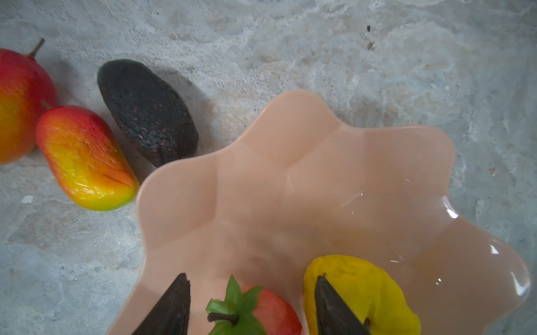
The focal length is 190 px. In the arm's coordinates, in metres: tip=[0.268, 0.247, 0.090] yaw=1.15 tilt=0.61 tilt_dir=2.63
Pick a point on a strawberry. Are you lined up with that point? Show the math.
Strawberry: pixel (254, 312)
Where the gripper would land if lowered straight down: (254, 248)
Error right in the image ≈ -0.001 m
Error up in the image ≈ -0.021 m
Image right, in the arm's axes = (cos(yaw), sin(yaw)) = (cos(1.15), sin(1.15)) = (0.408, 0.913)
Image up, in the arm's axes = (-sin(yaw), cos(yaw)) = (-0.913, 0.408)
Move = error right · image right + error up · image up = -0.001 · (0.408, 0.913) + (-0.021) · (-0.913, 0.408) = (0.019, -0.009) m
New position = tip + move = (0.268, 0.247) + (0.019, -0.009) = (0.287, 0.238) m
Distance to move = √(0.019² + (-0.009)²) = 0.021 m
Lined up (within 0.02 m)? 0.021 ≥ 0.02, so no
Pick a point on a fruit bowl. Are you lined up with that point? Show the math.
Fruit bowl: pixel (316, 186)
Where the gripper would land if lowered straight down: (254, 248)
Error right in the image ≈ 0.052 m
Error up in the image ≈ 0.048 m
Image right, in the arm's axes = (cos(yaw), sin(yaw)) = (cos(1.15), sin(1.15)) = (0.408, 0.913)
Image up, in the arm's axes = (-sin(yaw), cos(yaw)) = (-0.913, 0.408)
Move = error right · image right + error up · image up = 0.052 · (0.408, 0.913) + 0.048 · (-0.913, 0.408) = (-0.023, 0.067) m
New position = tip + move = (0.268, 0.247) + (-0.023, 0.067) = (0.245, 0.314) m
Distance to move = √((-0.023)² + 0.067²) = 0.071 m
Lined up (within 0.02 m)? 0.071 ≥ 0.02, so no
